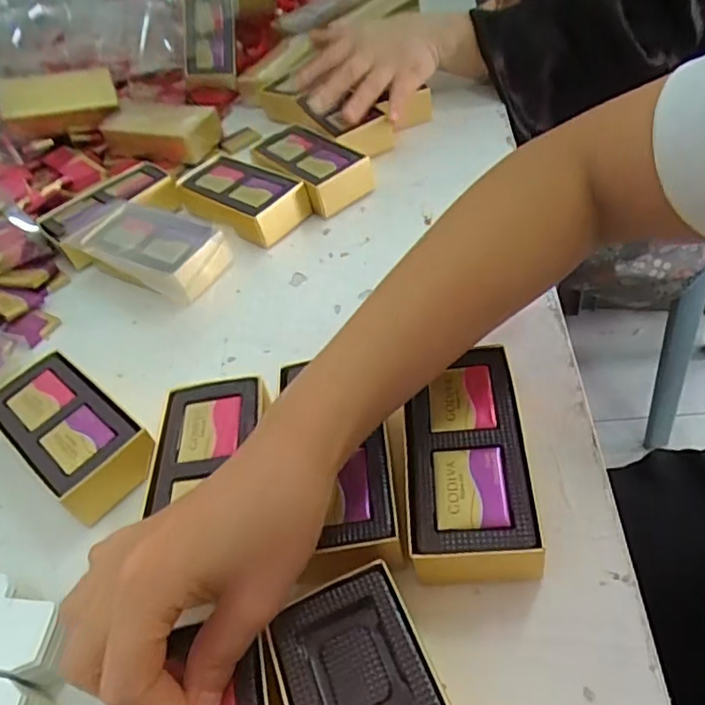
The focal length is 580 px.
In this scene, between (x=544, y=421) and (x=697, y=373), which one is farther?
(x=697, y=373)

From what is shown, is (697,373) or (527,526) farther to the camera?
(697,373)

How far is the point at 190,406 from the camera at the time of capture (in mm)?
326

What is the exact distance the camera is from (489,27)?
560 mm

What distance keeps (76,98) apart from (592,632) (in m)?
0.704

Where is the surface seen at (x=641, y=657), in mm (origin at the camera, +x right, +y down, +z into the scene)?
(115, 121, 230)

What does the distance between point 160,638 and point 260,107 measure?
60.0cm

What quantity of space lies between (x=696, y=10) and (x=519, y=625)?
579 millimetres

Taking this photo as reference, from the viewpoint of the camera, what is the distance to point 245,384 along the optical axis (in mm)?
330

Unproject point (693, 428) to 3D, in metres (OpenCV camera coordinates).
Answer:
(0.650, 0.144, 1.104)

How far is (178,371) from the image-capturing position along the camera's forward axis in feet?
1.289

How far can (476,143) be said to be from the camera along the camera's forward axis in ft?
1.708

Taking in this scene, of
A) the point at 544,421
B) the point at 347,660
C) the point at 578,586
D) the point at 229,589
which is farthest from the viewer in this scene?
the point at 544,421

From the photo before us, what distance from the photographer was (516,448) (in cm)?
26.8

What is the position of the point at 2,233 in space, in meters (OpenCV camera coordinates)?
(-0.309, -0.105, 0.512)

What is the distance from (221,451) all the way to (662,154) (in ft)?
0.806

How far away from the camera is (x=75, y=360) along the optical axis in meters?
0.417

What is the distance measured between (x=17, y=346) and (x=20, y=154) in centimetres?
29.6

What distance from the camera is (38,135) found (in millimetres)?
644

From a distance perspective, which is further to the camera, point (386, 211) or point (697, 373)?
point (697, 373)

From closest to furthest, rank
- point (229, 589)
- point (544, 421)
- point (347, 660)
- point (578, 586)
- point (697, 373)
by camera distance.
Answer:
point (229, 589) < point (347, 660) < point (578, 586) < point (544, 421) < point (697, 373)

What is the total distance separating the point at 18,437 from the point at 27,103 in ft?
1.598

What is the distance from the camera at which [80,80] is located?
64.2cm
